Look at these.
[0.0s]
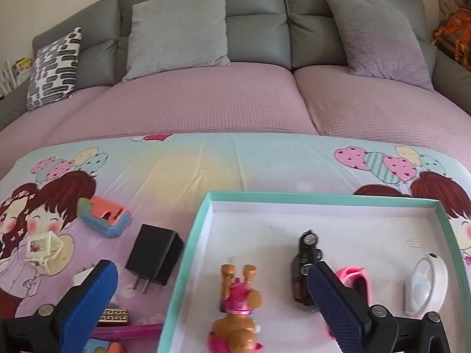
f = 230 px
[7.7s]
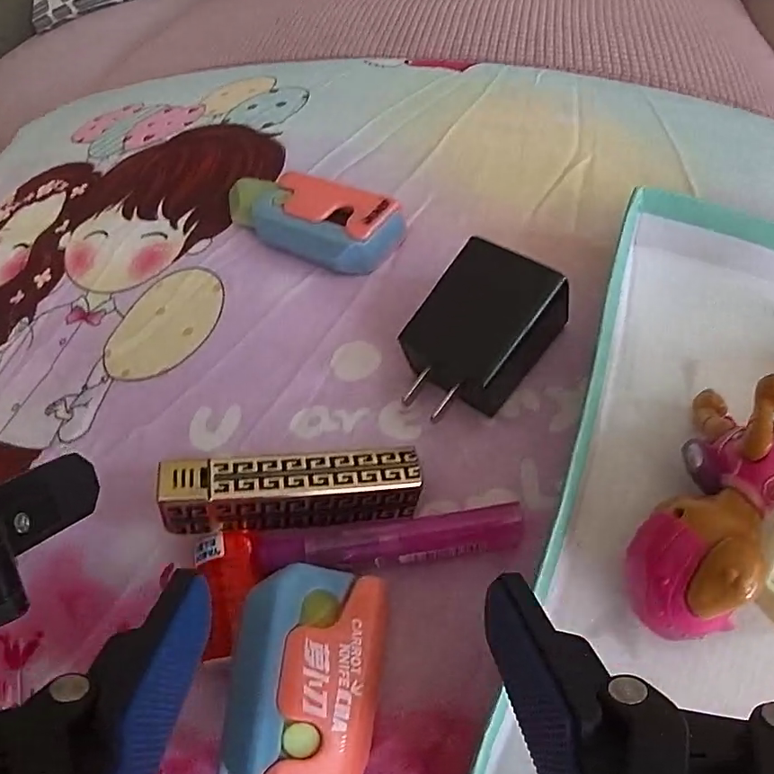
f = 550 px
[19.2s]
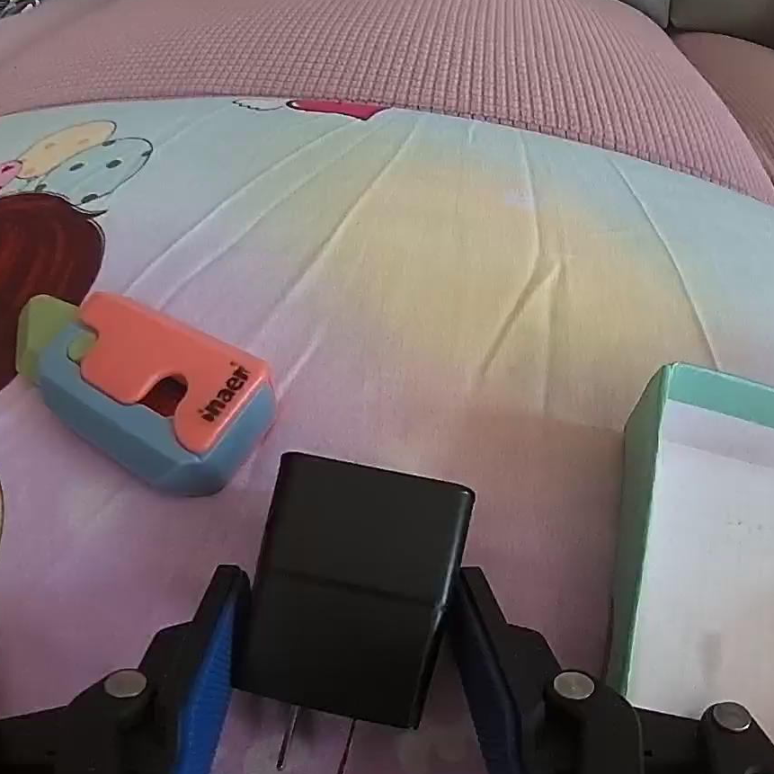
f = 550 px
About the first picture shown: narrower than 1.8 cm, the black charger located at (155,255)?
Nope
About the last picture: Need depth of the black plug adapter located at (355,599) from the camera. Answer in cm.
10.5 cm
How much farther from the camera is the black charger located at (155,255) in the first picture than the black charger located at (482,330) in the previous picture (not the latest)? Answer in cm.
2.8 cm
